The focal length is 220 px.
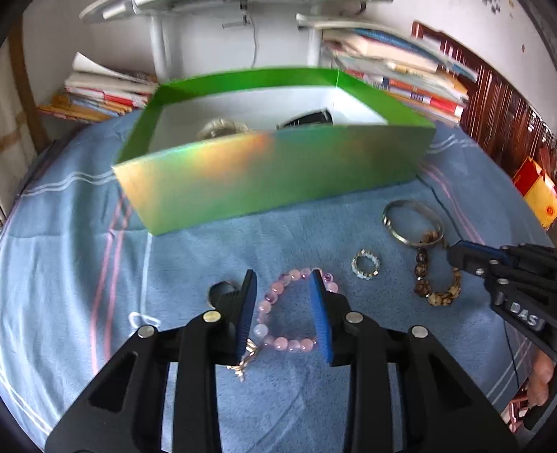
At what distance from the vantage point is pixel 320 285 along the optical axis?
0.103 m

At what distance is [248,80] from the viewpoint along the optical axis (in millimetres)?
257

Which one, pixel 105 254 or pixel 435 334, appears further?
pixel 105 254

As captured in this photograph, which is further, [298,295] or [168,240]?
[168,240]

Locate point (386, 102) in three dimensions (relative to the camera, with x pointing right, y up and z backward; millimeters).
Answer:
(132, 151, -215)

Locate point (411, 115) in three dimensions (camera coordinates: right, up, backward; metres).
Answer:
(0.145, 0.120, -0.186)

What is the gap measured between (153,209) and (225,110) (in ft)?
0.700

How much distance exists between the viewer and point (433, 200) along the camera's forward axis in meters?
0.198

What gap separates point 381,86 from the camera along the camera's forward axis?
0.328m

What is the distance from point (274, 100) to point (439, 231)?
28.1cm

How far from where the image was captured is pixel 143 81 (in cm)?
31.0

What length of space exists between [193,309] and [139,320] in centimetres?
4.3

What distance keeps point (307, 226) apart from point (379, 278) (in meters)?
0.070

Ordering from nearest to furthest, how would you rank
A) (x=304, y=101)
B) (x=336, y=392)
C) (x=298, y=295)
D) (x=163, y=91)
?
(x=336, y=392) → (x=298, y=295) → (x=163, y=91) → (x=304, y=101)

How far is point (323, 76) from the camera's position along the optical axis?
281mm

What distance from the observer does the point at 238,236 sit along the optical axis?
16.7 cm

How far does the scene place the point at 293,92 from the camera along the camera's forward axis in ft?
0.954

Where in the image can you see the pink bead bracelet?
(281, 342)
